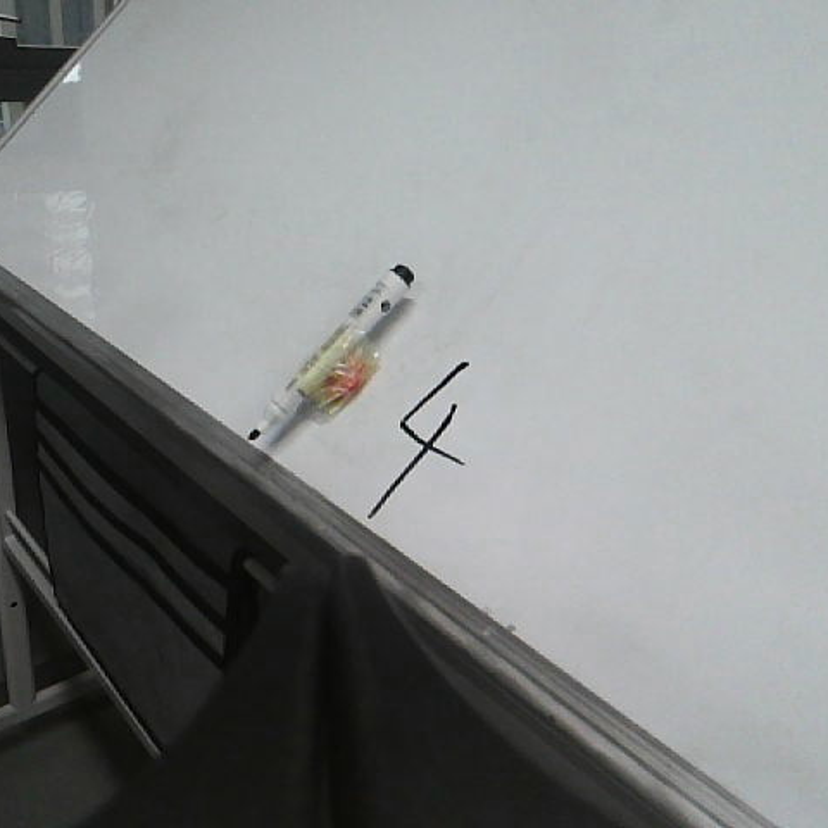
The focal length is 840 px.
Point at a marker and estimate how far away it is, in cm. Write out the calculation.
Position in the image: (392, 288)
Edge pixels: (265, 434), (410, 270)
Apparent size = sqrt((410 - 265)**2 + (434 - 270)**2) = 219 px
Physical size ~ 12.6 cm
Distance = focal length * physical size / apparent size = 840 * 12.6 / 219 = 48.3 cm
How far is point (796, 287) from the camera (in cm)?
36.7
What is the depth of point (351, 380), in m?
0.468
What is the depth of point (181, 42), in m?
0.809
